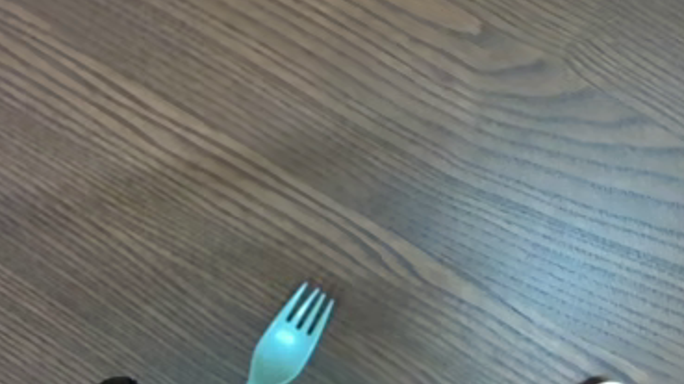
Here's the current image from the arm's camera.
Q: distance from camera to the spot at [280, 82]?
A: 327 millimeters
Q: For this image, is the spot at [56, 166] less than 200 millimeters away from the camera? (Y/N)
A: N
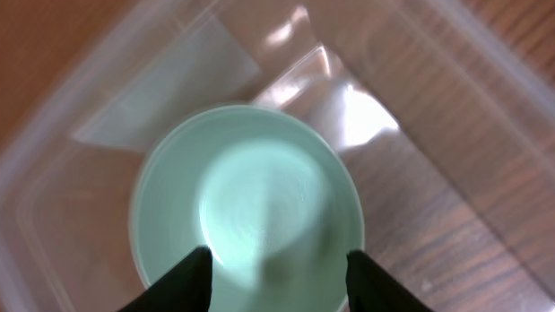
Q: distance from camera to the spot at [475, 280]?
A: 159 millimeters
Q: For this image, is the spot at [327, 243] less than 120 millimeters away from the camera? (Y/N)
A: N
